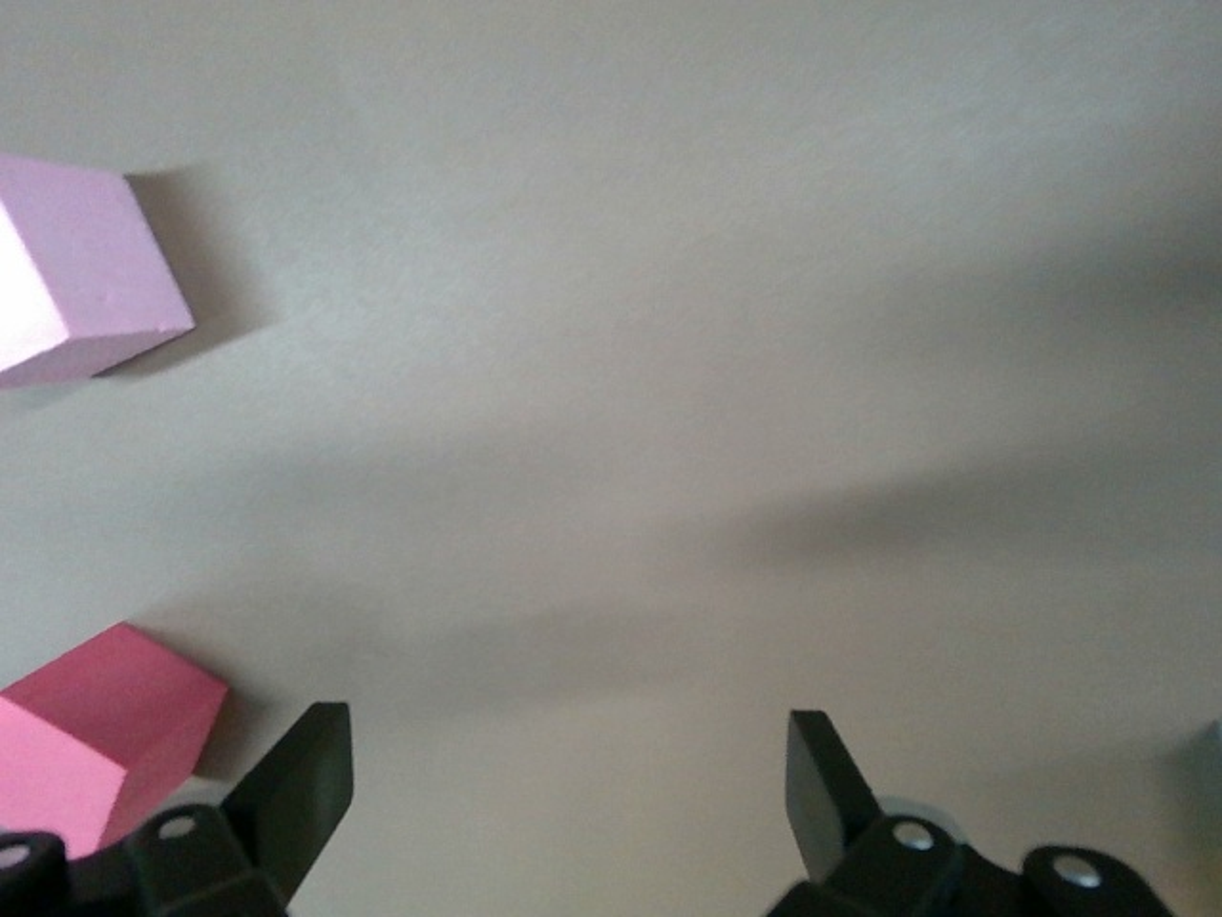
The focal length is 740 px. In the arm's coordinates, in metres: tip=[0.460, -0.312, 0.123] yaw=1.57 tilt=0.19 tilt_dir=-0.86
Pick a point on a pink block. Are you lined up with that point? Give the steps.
Pink block: at (104, 730)
Spot straight below the gripper: (639, 553)
Gap right in the image ~ -0.208 m
Gap up in the image ~ -0.063 m
Image right, in the arm's axes = (cos(yaw), sin(yaw)) = (cos(1.57), sin(1.57)) = (0.001, 1.000)
Image up, in the arm's axes = (-sin(yaw), cos(yaw)) = (-1.000, 0.001)
Move = gap right * image right + gap up * image up = -0.208 * (0.001, 1.000) + (-0.063) * (-1.000, 0.001) = (0.063, -0.208) m
New position = tip + move = (0.460, -0.312) + (0.063, -0.208) = (0.523, -0.520) m
Distance to move = sqrt(0.063**2 + (-0.208)**2) = 0.217 m
Lined up (within 0.02 m)? 0.217 >= 0.02, so no
